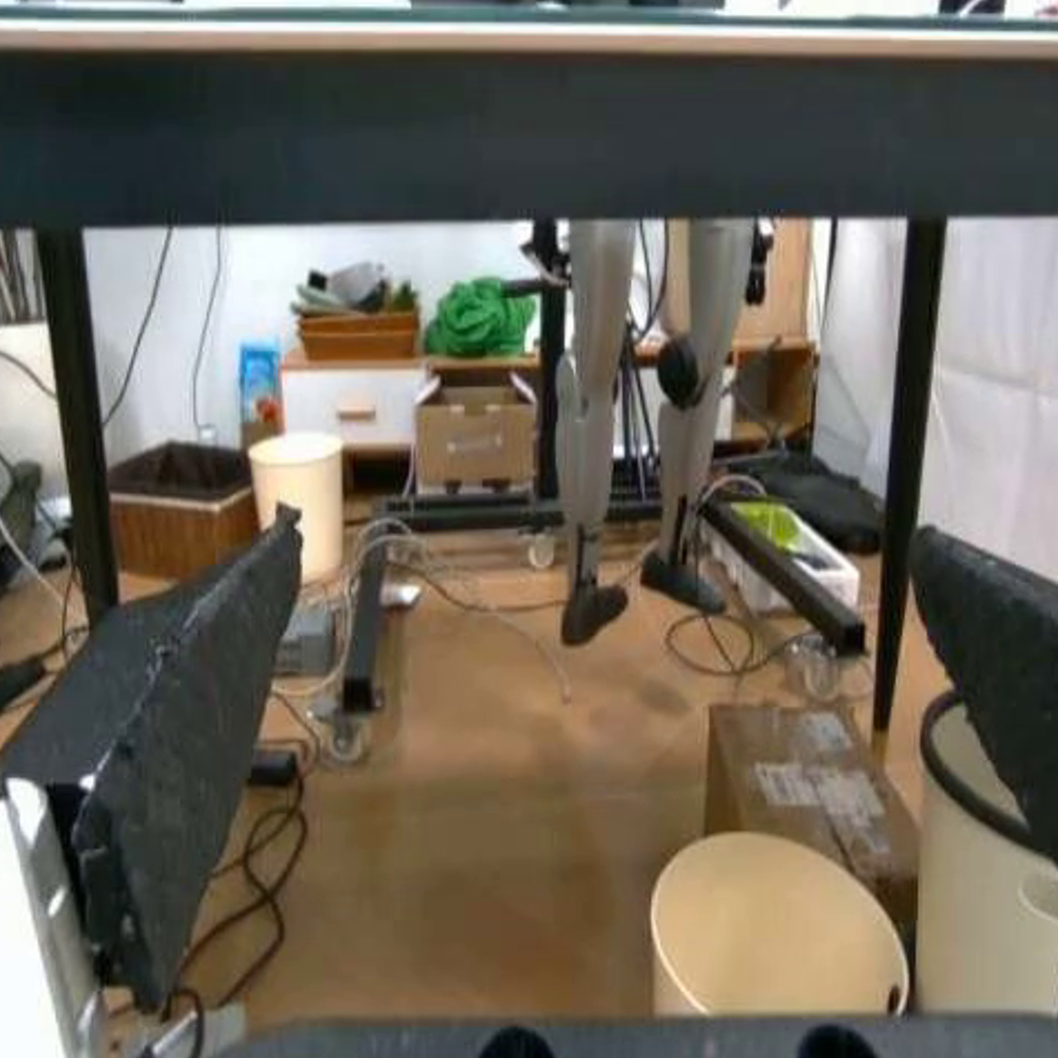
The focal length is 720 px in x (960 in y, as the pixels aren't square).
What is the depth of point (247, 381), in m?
2.344
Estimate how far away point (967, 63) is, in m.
0.237
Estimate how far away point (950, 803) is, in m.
0.540
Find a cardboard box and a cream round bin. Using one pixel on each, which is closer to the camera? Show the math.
Cardboard box: pixel (474, 427), depth ≈ 215.0 cm
Cream round bin: pixel (765, 930), depth ≈ 76.1 cm
Comparison: 76.1 < 215.0
Closer to the camera: cream round bin
